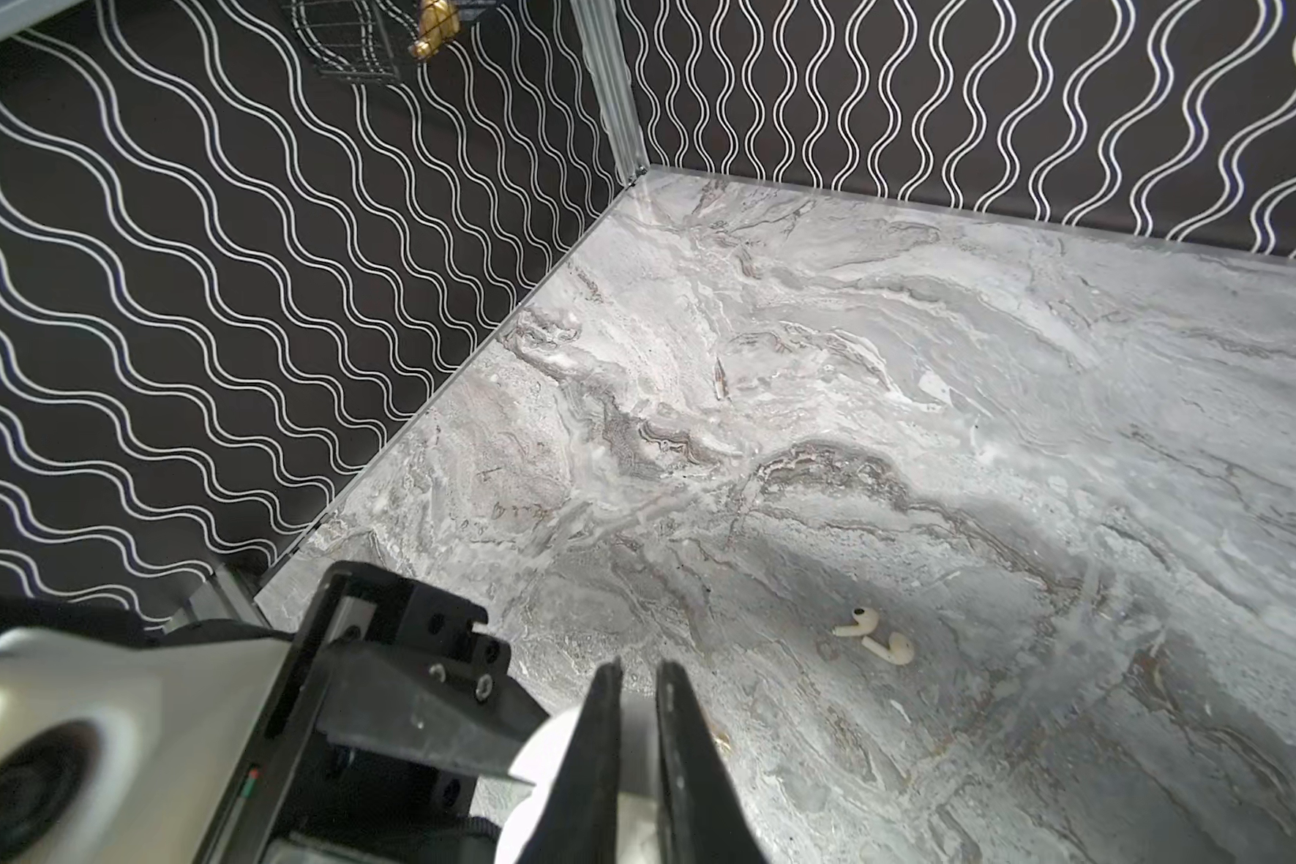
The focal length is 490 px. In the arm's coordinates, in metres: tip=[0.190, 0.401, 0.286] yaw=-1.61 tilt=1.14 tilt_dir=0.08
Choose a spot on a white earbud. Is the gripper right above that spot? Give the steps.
White earbud: pixel (867, 618)
Going straight down, the gripper lands at: (747, 779)
Offset right in the picture ≈ 0.093 m
Offset up in the picture ≈ 0.082 m
Picture right, in the arm's axes = (cos(yaw), sin(yaw)) = (cos(-1.61), sin(-1.61)) = (-0.039, -0.999)
Picture up, in the arm's axes = (-sin(yaw), cos(yaw)) = (0.999, -0.039)
Move = offset right × picture right + offset up × picture up = 0.093 × (-0.039, -0.999) + 0.082 × (0.999, -0.039) = (0.078, -0.096) m
New position = tip + move = (0.190, 0.401) + (0.078, -0.096) = (0.268, 0.305) m
Distance to move = √(0.078² + (-0.096)²) = 0.124 m
Lined up (within 0.02 m)? 0.124 ≥ 0.02, so no
